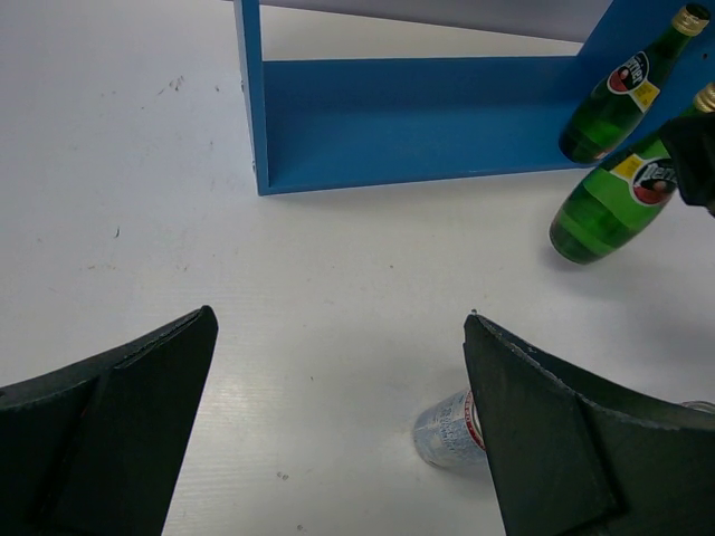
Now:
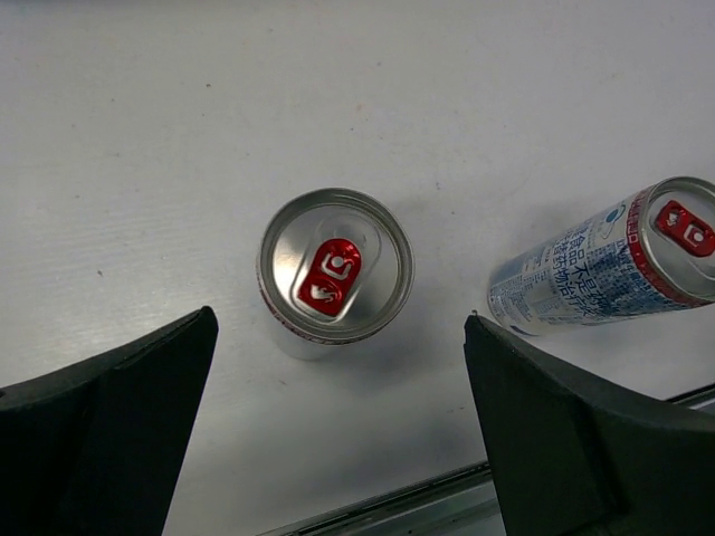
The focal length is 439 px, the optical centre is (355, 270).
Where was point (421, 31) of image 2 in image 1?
[532, 249]
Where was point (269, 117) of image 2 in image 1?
[427, 293]
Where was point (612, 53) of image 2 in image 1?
[669, 281]
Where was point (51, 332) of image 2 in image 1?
[278, 412]
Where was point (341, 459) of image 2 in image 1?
out of view
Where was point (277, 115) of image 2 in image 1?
[432, 293]
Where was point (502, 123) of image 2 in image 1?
[584, 321]
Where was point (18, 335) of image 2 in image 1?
[259, 409]
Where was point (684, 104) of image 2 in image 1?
out of view
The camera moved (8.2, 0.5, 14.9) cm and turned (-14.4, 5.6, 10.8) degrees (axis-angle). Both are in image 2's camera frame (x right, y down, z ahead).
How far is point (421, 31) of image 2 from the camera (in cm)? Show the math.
Match in image 1: (532, 249)
Lens distortion: small
Without the rotation = (532, 249) rotated by (14.4, -5.6, -10.8) degrees = (474, 108)
Disparity in y = 108 - 31 = 77 px
Pixels from centre = 108 - 270 = -162 px
Depth = (focal length × move down - pixels from centre × move ahead) / disparity = (439 × 0.5 - (-162) × 14.9) / 77 = (219.5 - (-2413.8)) / 77 = 2633.3 / 77 = 34.2 cm
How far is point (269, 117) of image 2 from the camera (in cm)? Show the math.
Match in image 1: (427, 293)
Lens distortion: small
Without the rotation = (427, 293) rotated by (14.4, -5.6, -10.8) degrees = (377, 172)
Disparity in x = 377 - 269 = 108 px
Pixels from centre = 377 - 355 = 22 px
Depth = (focal length × move right - pixels from centre × move ahead) / disparity = (439 × 8.2 - 22 × 14.9) / 108 = (3599.8 - 327.8) / 108 = 3272 / 108 = 30.3 cm
